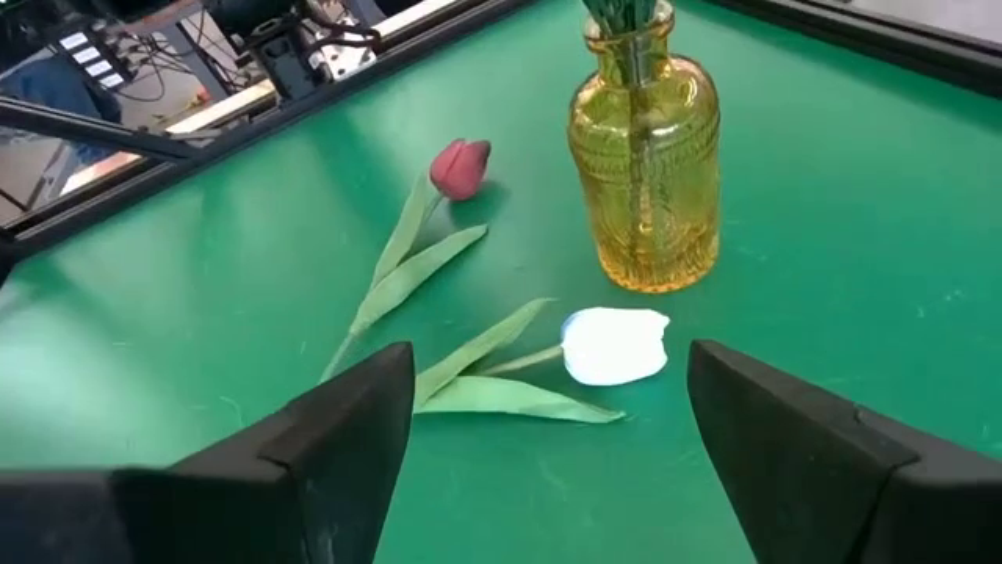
Q: Which side of the image would the yellow vase move toward on its way to the rosebud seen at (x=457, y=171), the left or the right?
A: Left
Q: Hey, quick question: would the rosebud be too wide for the gripper if the fingers open to 1 centimeter? Answer yes or no.
A: Yes
Q: Using the rosebud as the baseline, is the yellow vase farther from the camera or closer to it?
A: Closer
